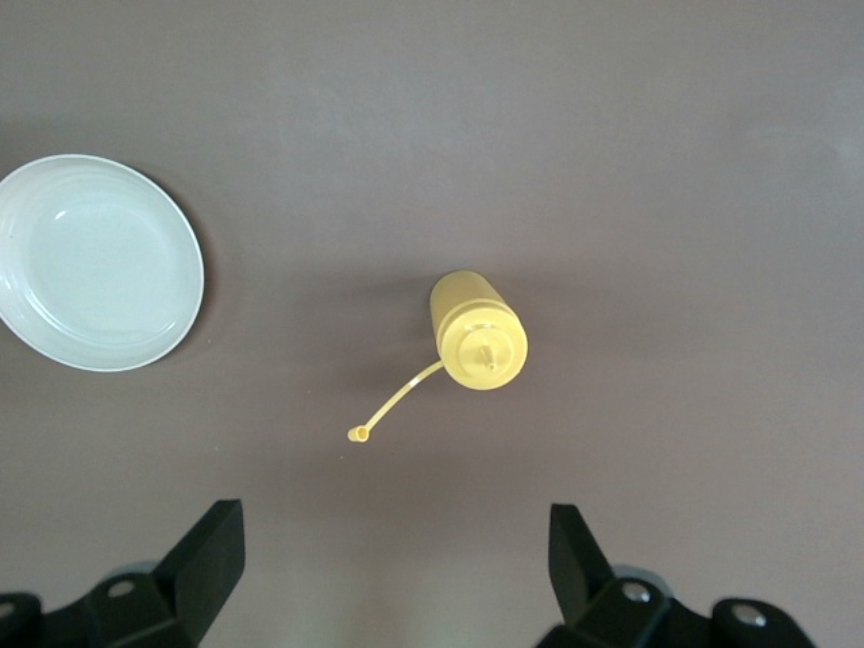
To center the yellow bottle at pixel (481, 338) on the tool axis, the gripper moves 4.4 cm to the right and 2.9 cm up.
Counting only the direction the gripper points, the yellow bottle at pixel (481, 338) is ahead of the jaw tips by 19.6 cm.
